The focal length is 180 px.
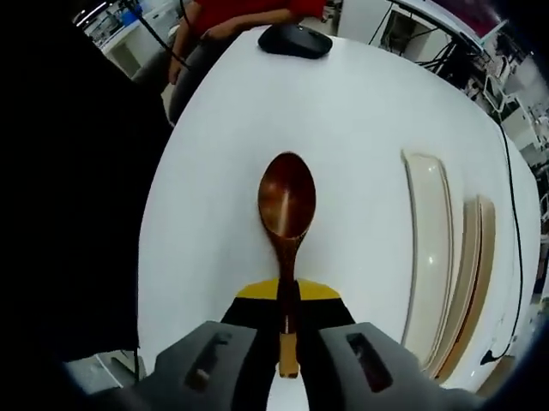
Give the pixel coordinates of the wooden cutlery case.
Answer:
(474, 282)

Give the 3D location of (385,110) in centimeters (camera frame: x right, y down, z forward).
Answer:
(11.0, -9.8, 15.6)

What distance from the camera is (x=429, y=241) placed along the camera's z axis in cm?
12.3

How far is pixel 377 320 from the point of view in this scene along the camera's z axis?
0.366ft

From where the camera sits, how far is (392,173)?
14.0 cm

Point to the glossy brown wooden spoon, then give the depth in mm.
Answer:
[286,218], 123 mm

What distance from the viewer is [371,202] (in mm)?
134

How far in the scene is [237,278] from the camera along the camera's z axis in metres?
0.12

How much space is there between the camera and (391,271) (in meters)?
0.12

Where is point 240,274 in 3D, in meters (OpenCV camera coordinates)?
(-0.032, 0.055, 0.125)

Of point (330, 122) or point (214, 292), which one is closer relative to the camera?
point (214, 292)

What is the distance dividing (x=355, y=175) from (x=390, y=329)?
14.1cm

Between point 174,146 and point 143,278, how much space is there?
5.32 inches

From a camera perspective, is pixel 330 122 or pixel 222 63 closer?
pixel 330 122

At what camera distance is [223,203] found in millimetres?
138

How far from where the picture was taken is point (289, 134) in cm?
15.0

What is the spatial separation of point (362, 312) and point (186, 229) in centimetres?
15.8

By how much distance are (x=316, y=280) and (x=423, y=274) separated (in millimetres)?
101

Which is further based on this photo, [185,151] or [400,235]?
[185,151]
